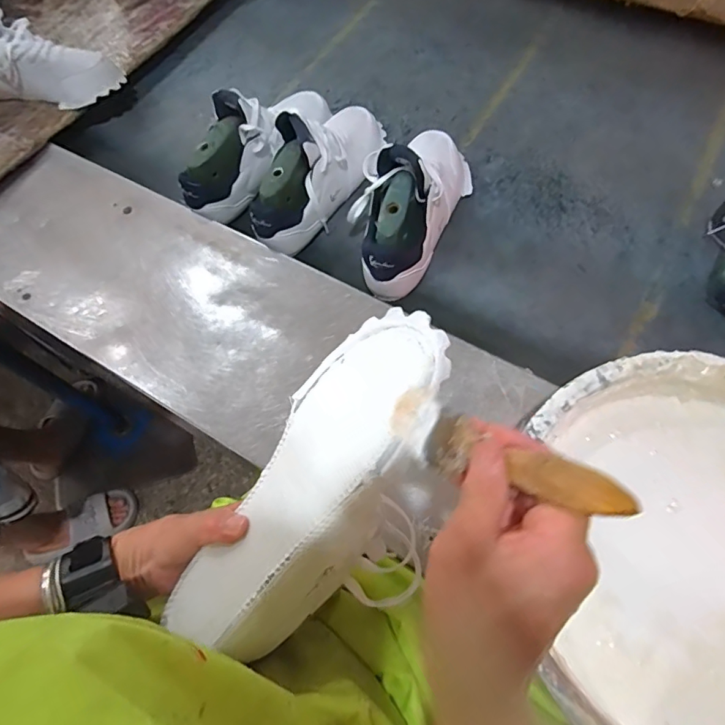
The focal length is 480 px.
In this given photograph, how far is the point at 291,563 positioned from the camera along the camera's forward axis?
30.3 cm

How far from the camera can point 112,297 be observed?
0.62m

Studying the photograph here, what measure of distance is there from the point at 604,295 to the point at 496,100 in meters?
0.39

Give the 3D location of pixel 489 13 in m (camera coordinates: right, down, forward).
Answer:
(0.226, -0.621, 0.855)

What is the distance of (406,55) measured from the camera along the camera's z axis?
0.82 metres

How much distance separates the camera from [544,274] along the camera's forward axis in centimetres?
62.1

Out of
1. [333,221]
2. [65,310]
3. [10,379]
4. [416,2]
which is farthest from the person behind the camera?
[10,379]

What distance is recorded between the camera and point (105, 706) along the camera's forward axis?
168 mm

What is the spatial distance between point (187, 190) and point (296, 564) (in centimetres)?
53.1

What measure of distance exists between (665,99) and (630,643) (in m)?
0.78

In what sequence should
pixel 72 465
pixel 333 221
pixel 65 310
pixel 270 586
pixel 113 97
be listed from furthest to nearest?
pixel 72 465, pixel 113 97, pixel 333 221, pixel 65 310, pixel 270 586

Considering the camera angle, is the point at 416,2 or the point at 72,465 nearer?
the point at 416,2

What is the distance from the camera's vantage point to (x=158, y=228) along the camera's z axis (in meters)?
0.65

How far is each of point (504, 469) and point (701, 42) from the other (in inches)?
36.73

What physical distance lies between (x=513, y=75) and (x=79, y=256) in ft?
2.38

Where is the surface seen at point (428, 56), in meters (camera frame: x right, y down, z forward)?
(0.114, -0.527, 0.826)

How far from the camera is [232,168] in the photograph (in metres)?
0.65

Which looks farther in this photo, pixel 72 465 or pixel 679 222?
pixel 72 465

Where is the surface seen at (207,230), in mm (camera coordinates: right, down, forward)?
(-208, -177, 645)

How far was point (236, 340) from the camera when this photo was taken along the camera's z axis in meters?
0.58

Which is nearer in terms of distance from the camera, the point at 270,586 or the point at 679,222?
the point at 270,586

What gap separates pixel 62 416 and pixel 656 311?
1.32m

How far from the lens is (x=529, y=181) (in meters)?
0.70
